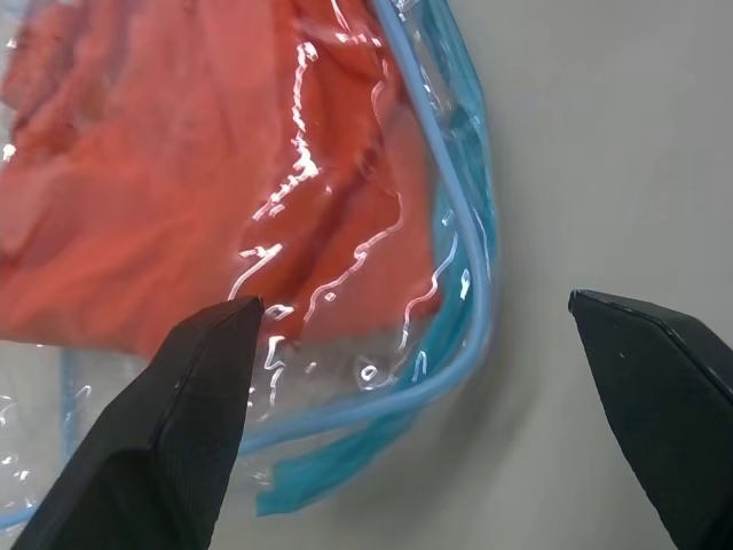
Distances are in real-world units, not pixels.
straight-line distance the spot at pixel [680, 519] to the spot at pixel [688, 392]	2.0 cm
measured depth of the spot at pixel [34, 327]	15.0 cm
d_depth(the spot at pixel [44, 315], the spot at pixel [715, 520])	8.8 cm
